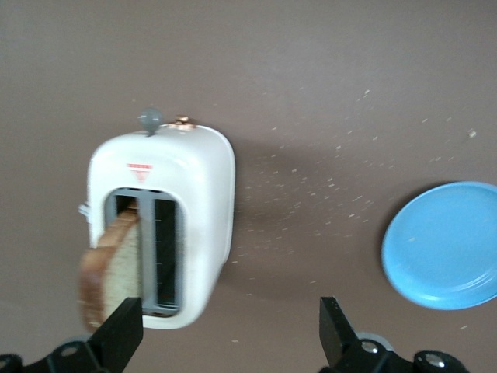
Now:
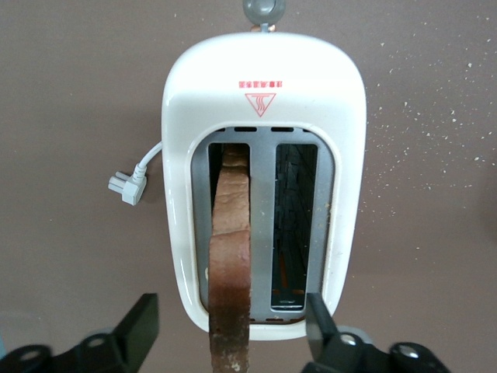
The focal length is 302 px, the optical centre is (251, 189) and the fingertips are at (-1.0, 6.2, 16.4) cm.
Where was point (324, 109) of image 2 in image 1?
[176, 182]
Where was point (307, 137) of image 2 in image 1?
[169, 196]
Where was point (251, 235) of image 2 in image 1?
[140, 254]
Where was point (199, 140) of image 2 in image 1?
[107, 193]
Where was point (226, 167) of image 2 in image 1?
[129, 209]
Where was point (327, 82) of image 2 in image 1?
[177, 167]
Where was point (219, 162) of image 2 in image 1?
[124, 206]
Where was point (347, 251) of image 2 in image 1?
[203, 270]
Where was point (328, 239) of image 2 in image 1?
[185, 261]
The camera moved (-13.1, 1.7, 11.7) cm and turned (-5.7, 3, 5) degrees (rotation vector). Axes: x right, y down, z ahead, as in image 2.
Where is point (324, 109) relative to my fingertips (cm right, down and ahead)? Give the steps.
Match in image 1: (176, 182)
Lens distortion: small
Without the rotation = (176, 182) rotated by (5.7, -3, -5) degrees = (157, 159)
Parallax in x = 157 - 324 = -167 px
Pixels from centre = 157 - 251 = -94 px
Depth = (focal length × move right - pixels from centre × move ahead) / parallax = (302 × (-13.1) - (-94) × 11.7) / (-167) = (-3956.2 - (-1099.8)) / (-167) = -2856.4 / (-167) = 17.1 cm
Right of the camera = (x - centre x) × depth / focal length = (324 - 251) × 17.1 / 302 = 4.1 cm
Down from the camera = (y - centre y) × depth / focal length = (109 - 189) × 17.1 / 302 = -4.5 cm
From the fingertips = (right, down, depth) - fingertips = (4.1, -4.5, 17.1) - (-1.0, 6.2, 16.4) = (5.1, -10.7, 0.7) cm
Between the fingers? no
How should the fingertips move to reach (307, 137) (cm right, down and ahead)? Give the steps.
Match in image 1: (169, 196)
Lens distortion: small
Without the rotation = (169, 196) rotated by (5.7, -3, -5) degrees = (151, 174)
Parallax in x = 151 - 307 = -156 px
Pixels from centre = 151 - 251 = -100 px
Depth = (focal length × move right - pixels from centre × move ahead) / parallax = (302 × (-13.1) - (-100) × 11.7) / (-156) = (-3956.2 - (-1170)) / (-156) = -2786.2 / (-156) = 17.9 cm
Right of the camera = (x - centre x) × depth / focal length = (307 - 251) × 17.9 / 302 = 3.3 cm
Down from the camera = (y - centre y) × depth / focal length = (137 - 189) × 17.9 / 302 = -3.1 cm
From the fingertips = (right, down, depth) - fingertips = (3.3, -3.1, 17.9) - (-1.0, 6.2, 16.4) = (4.3, -9.3, 1.5) cm
Between the fingers? no
